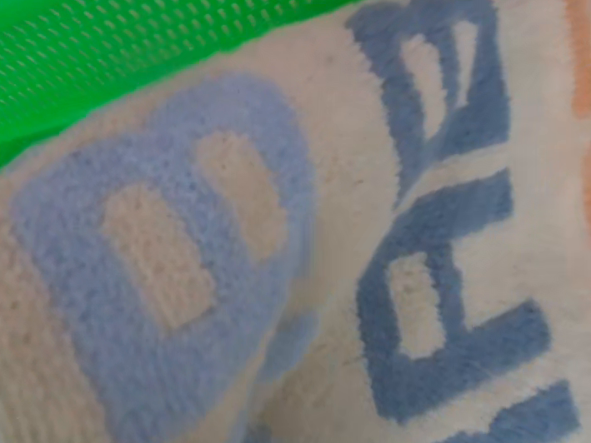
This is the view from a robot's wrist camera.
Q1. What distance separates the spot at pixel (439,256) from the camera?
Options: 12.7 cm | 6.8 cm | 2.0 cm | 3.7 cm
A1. 12.7 cm

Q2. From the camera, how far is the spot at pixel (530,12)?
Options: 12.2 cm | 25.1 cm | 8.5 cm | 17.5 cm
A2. 12.2 cm

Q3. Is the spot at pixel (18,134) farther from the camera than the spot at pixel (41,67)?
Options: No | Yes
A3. Yes

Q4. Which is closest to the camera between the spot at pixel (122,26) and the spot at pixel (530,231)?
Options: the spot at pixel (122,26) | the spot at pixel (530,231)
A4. the spot at pixel (530,231)

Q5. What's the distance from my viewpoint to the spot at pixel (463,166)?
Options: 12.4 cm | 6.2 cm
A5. 12.4 cm

